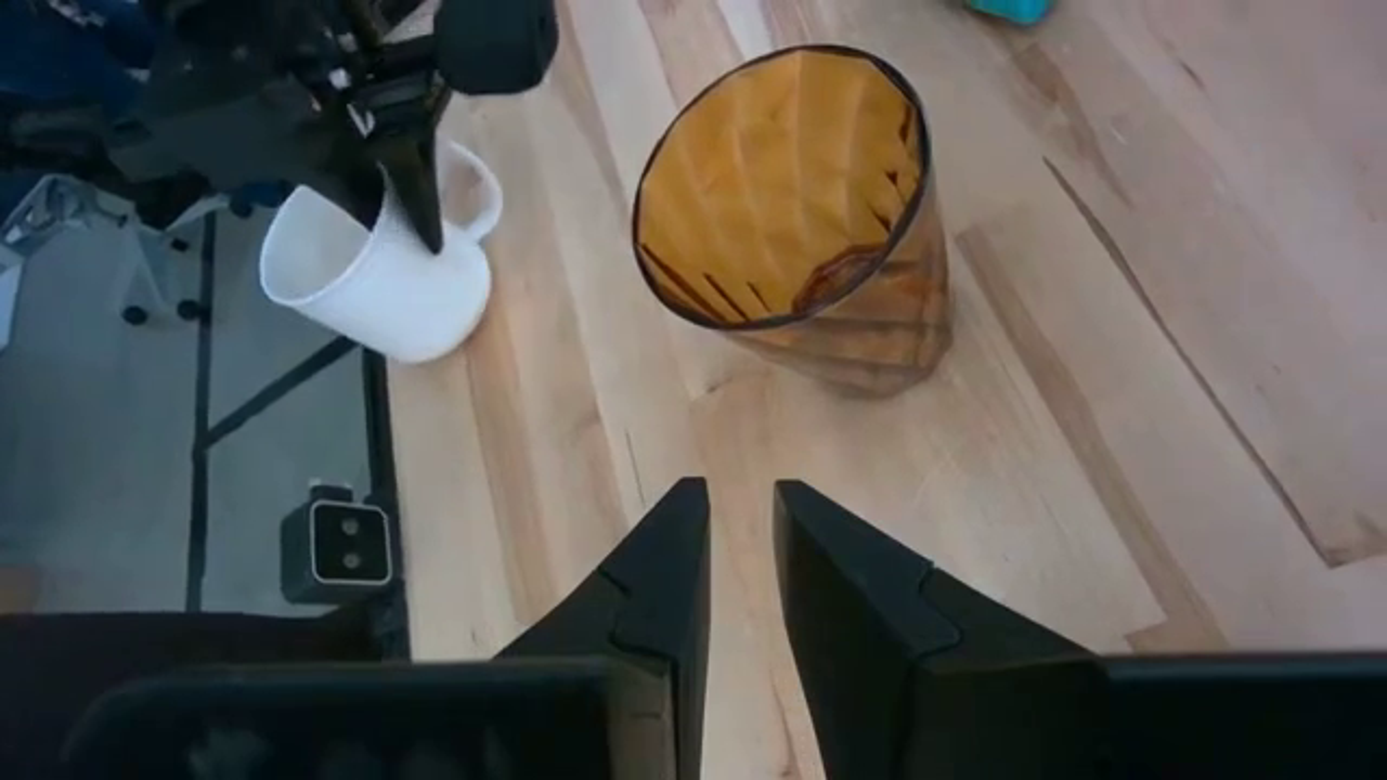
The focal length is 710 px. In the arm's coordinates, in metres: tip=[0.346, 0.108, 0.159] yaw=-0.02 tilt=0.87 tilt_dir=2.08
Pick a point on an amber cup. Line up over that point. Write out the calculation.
Amber cup: at (787, 228)
Spot straight below the gripper: (972, 592)
Error right in the picture ≈ -0.042 m
Error up in the picture ≈ 0.134 m
Picture right, in the arm's axes = (cos(yaw), sin(yaw)) = (cos(-0.02), sin(-0.02)) = (1.000, -0.020)
Picture up, in the arm's axes = (-sin(yaw), cos(yaw)) = (0.020, 1.000)
Move = error right · picture right + error up · picture up = -0.042 · (1.000, -0.020) + 0.134 · (0.020, 1.000) = (-0.039, 0.135) m
Target = tip + move = (0.346, 0.108) + (-0.039, 0.135) = (0.307, 0.243) m
Distance to move = √((-0.039)² + 0.135²) = 0.141 m
Already lined up (within 0.02 m)? 0.141 ≥ 0.02, so no
